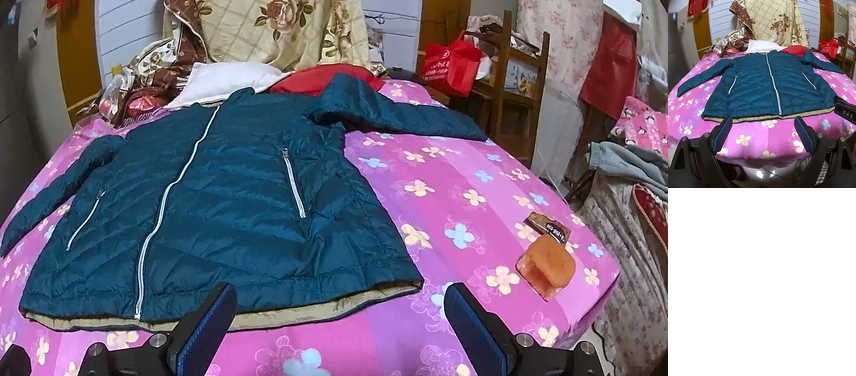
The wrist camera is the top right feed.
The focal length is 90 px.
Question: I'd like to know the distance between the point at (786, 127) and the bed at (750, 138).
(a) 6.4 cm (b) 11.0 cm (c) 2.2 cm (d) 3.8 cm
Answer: (b) 11.0 cm

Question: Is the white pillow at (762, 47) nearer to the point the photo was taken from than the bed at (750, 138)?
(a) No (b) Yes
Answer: (a) No

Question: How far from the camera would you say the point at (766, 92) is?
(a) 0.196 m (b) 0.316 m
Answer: (b) 0.316 m

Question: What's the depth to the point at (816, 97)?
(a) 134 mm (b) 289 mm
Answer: (b) 289 mm

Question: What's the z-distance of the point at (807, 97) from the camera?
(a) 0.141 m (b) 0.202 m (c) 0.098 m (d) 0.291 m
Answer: (d) 0.291 m

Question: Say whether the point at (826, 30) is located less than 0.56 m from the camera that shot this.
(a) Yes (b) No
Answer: (b) No

